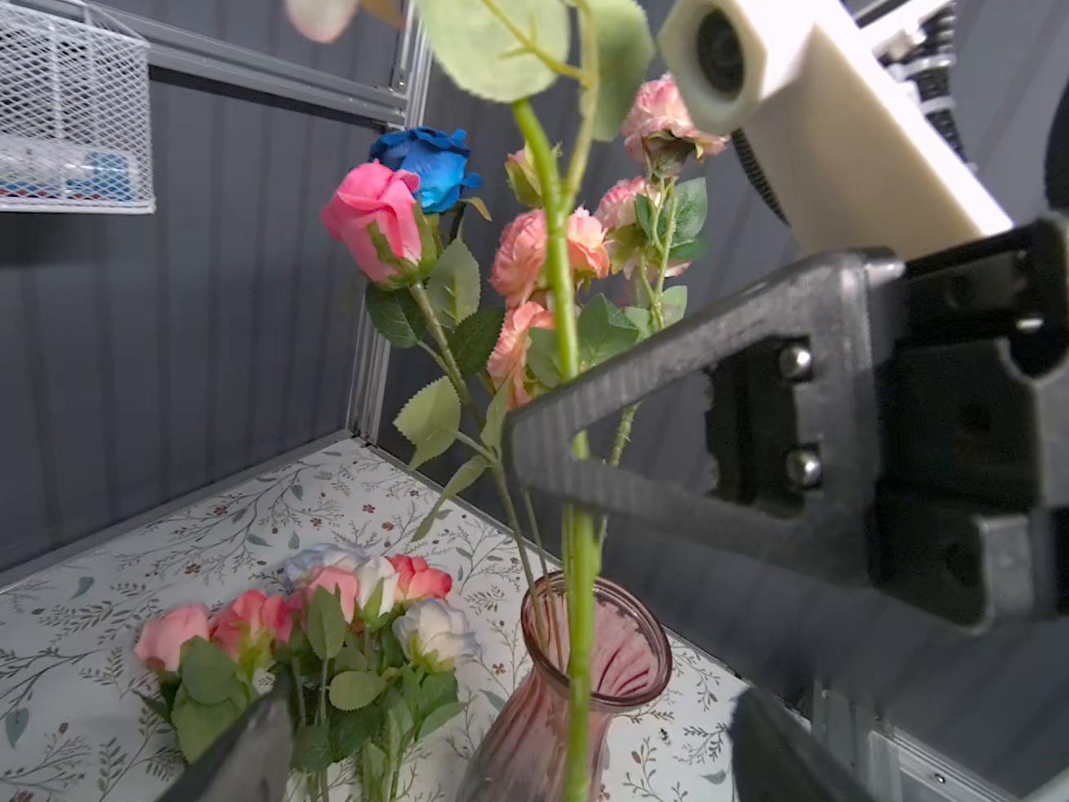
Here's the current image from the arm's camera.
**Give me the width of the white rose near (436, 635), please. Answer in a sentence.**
A gripper closing on the white rose near (436, 635) needs an opening of about 65 mm.

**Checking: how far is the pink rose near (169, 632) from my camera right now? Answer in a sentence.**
Along the camera's viewing axis, the pink rose near (169, 632) is 466 mm out.

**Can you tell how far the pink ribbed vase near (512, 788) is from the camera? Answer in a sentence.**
Judging by eye, the pink ribbed vase near (512, 788) is 369 mm from the camera.

